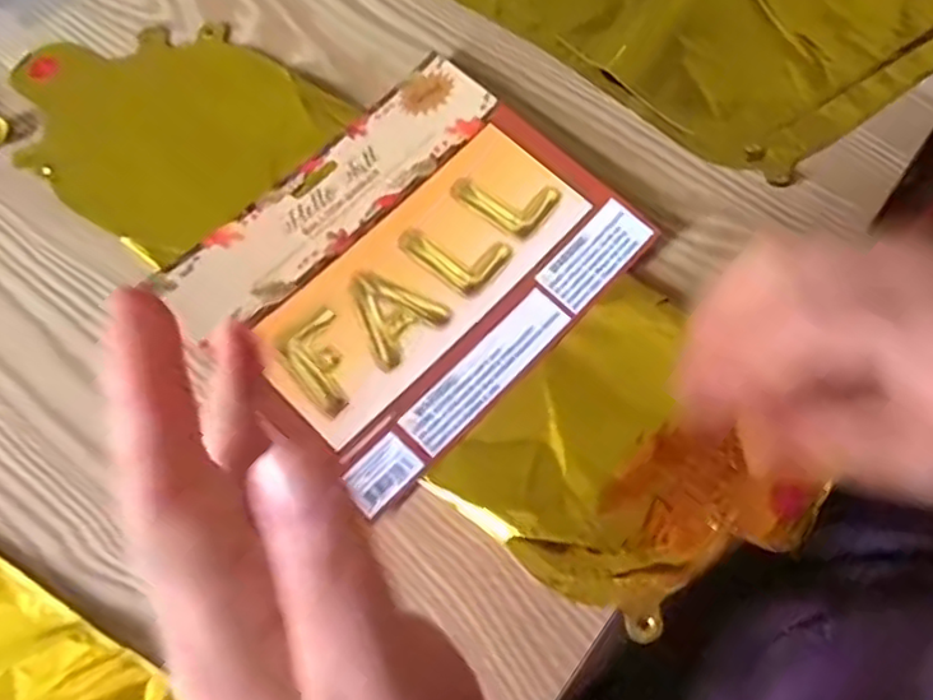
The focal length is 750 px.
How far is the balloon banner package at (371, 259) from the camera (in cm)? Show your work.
Endpoints: (280, 410), (553, 142)
Physical span ~ 18.7 cm
Span in pixels = sqrt((553 - 280)**2 + (410 - 142)**2) = 383 px
Distance from the camera = focal length * physical span / span in pixels = 750 * 18.7 / 383 = 36.6 cm
